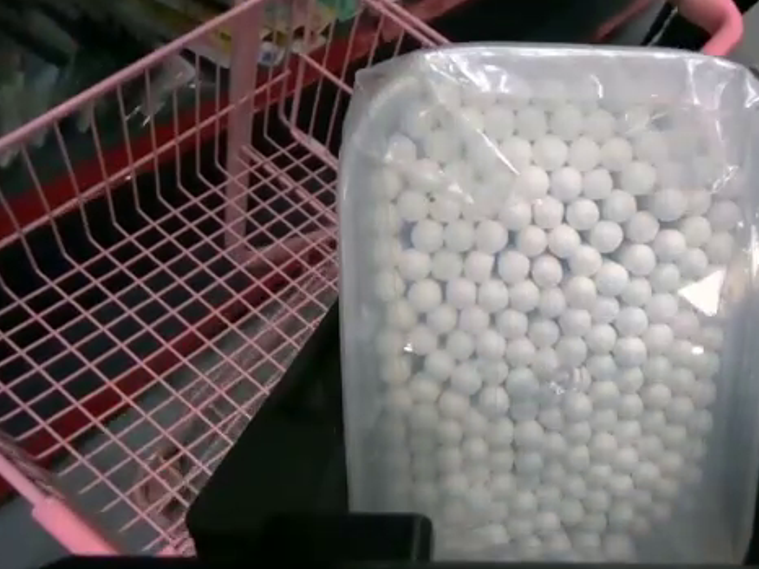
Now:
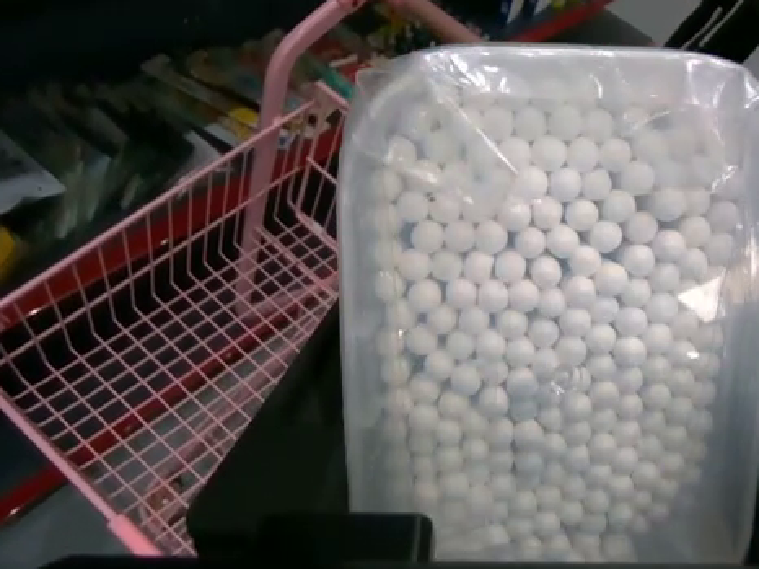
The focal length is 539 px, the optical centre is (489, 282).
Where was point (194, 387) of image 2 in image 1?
[189, 350]
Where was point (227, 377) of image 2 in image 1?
[231, 337]
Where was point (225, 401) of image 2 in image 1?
[230, 367]
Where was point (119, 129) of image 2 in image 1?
[69, 37]
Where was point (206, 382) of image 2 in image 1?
[203, 343]
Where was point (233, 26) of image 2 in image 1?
out of view
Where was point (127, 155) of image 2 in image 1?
[80, 66]
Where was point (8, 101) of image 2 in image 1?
out of view
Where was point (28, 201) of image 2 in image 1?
out of view
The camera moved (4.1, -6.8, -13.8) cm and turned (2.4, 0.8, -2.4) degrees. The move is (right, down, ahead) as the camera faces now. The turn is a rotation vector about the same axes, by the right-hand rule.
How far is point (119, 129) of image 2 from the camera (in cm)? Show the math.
Same point in image 1: (69, 37)
Lens distortion: small
Corrected for the turn = (69, 37) rotated by (-2.4, -0.8, 2.4) degrees = (75, 44)
Disparity in y = 44 − 129 = -85 px
Pixels from centre = 44 − 282 = -238 px
Depth = (focal length × move down − pixels from centre × move ahead) / disparity = (539 × (-6.8) − (-238) × (-13.8)) / (-85) = (-3665.2 − 3284.4) / (-85) = -6949.6 / (-85) = 81.8 cm
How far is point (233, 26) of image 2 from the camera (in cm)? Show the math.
Same point in image 1: out of view, so can't triangulate
Depth by eye ≈ 103.3 cm
